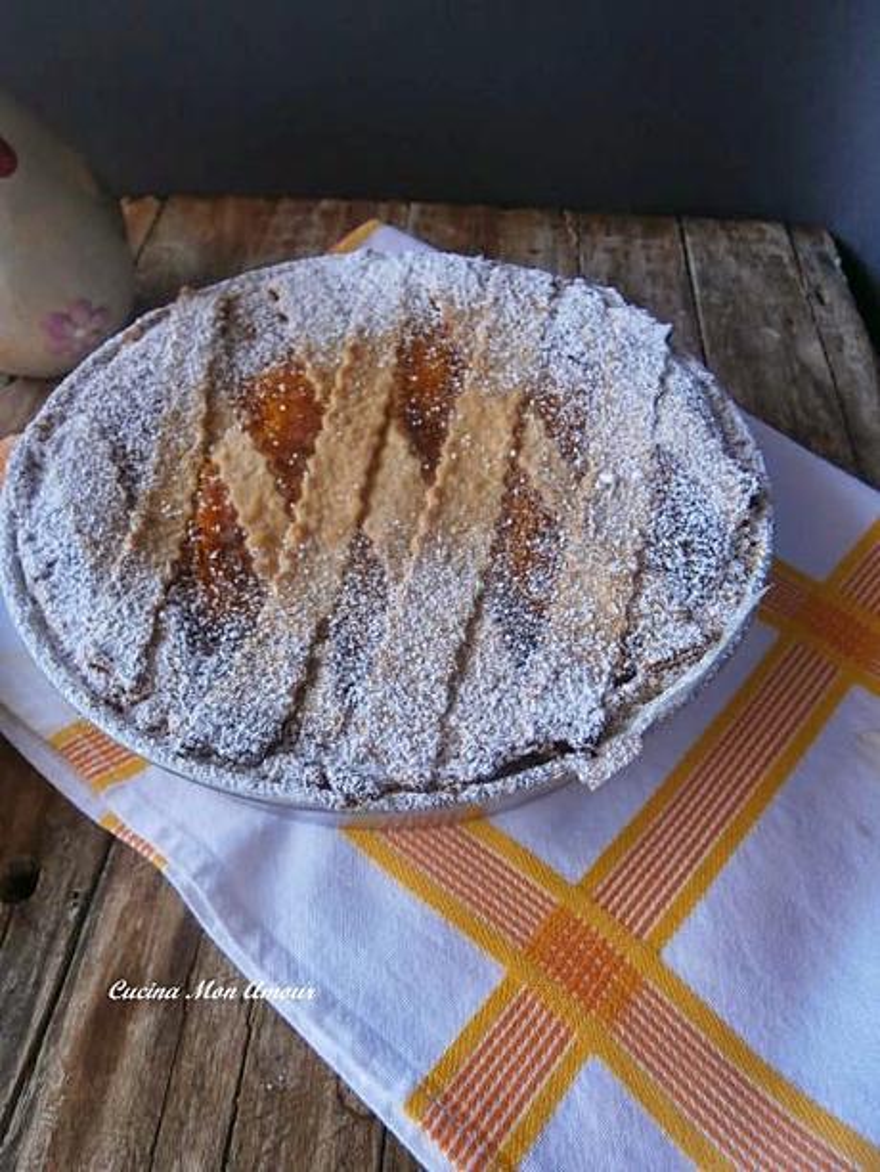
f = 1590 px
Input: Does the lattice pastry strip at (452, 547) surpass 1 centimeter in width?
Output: Yes
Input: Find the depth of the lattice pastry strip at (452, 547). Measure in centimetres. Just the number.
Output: 53.1
